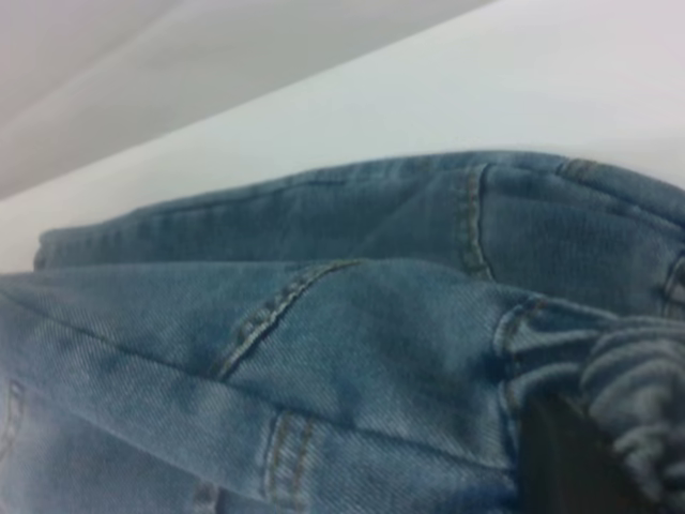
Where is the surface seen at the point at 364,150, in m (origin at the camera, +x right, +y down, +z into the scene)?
(0.016, -0.066, 0.376)

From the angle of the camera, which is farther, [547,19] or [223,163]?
[223,163]

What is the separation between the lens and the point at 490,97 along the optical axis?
327 millimetres

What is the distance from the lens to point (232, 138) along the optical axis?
18.18 inches

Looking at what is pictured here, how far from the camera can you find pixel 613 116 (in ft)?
0.922

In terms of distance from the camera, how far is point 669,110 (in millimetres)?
266

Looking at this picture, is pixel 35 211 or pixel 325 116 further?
pixel 35 211

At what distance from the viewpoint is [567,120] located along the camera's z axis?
29.5 centimetres

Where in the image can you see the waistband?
(642, 387)

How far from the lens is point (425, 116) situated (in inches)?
13.84

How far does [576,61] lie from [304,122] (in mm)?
174

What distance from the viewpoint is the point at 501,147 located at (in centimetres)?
31.5

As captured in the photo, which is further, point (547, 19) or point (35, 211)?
point (35, 211)

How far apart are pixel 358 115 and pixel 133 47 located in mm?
190

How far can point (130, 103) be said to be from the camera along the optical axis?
53.1cm

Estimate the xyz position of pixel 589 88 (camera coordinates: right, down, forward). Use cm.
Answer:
(11.2, -7.8, 29.2)

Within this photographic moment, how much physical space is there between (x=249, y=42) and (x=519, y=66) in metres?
0.210

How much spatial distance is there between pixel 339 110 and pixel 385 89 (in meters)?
0.035
